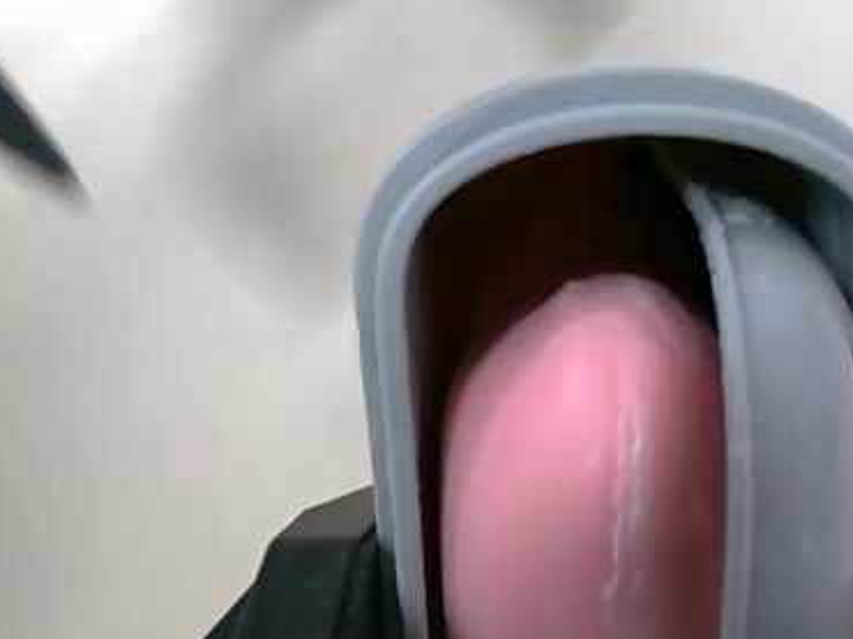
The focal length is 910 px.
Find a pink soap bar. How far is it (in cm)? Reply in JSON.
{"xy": [582, 499], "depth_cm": 5.9}
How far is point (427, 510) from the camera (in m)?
0.071
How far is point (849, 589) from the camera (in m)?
0.063
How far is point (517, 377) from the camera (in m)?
0.063
